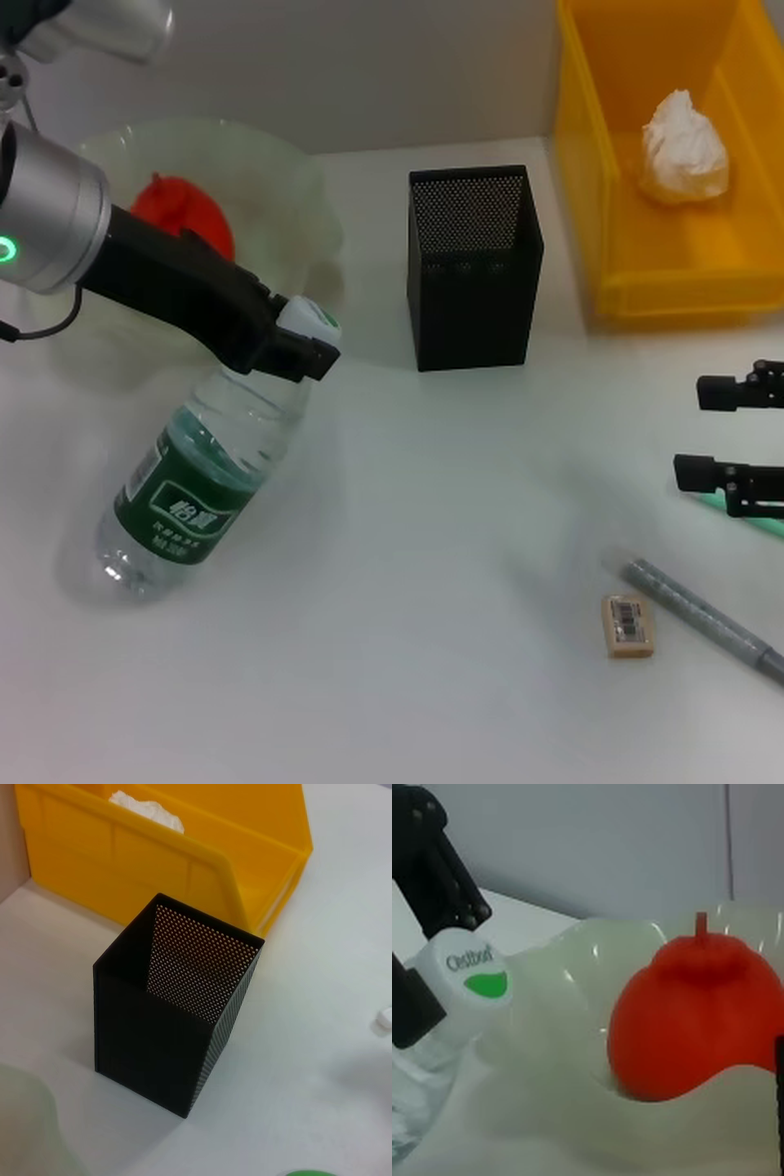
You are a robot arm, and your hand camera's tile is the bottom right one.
The direct distance between the surface at (707, 1011) and the surface at (677, 812) works out to 21.6 centimeters.
From the viewpoint of this photo, the surface at (779, 1088) is 34.6 centimeters away.
The vector from the surface at (615, 1161) to the surface at (649, 1041) has a length of 5.9 centimeters.
The camera's distance to the surface at (677, 812) is greater than its distance to the surface at (707, 1011) by 18.3 centimeters.
The estimated depth of the surface at (554, 1111) from the camera is 51.9 centimeters.
From the viewpoint of this photo, the surface at (483, 1043) is 51.9 centimeters away.
